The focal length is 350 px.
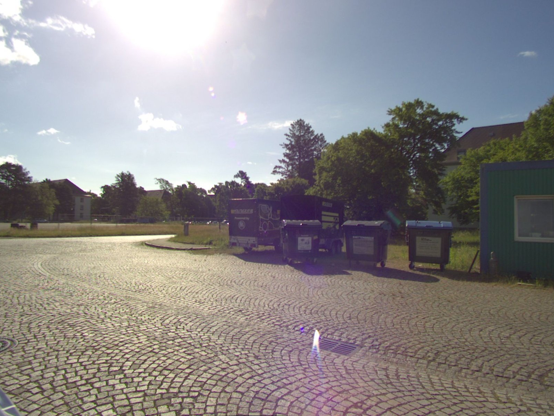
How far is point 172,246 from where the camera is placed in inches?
723

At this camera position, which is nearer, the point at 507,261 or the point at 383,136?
the point at 507,261

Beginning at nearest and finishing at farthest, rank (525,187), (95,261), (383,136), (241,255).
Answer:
1. (525,187)
2. (95,261)
3. (241,255)
4. (383,136)

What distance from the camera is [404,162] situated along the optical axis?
103 feet

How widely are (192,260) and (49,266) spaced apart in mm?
4464

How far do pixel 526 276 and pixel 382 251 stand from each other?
338cm

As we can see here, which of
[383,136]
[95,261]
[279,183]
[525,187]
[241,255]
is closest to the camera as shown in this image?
[525,187]

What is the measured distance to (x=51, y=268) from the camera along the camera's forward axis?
32.7 ft

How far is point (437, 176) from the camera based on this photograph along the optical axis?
108 ft

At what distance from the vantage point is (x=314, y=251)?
37.3 ft

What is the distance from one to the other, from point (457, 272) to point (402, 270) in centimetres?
143

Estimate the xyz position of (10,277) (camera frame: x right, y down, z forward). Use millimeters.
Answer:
(-6762, 1714, 8346)

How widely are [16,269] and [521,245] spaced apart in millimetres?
13971

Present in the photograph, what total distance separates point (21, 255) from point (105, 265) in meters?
5.20

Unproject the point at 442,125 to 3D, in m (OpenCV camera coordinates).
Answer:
(15.08, -7.35, 32.67)

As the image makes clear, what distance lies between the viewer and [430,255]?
34.4ft

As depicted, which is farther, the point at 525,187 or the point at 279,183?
the point at 279,183

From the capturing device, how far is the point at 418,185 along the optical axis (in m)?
37.9

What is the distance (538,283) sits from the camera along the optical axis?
27.6 feet

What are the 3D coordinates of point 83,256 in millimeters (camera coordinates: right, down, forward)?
(-7723, 1870, 13284)

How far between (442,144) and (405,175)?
572 centimetres

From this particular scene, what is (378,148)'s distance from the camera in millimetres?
38659

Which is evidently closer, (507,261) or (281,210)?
(507,261)
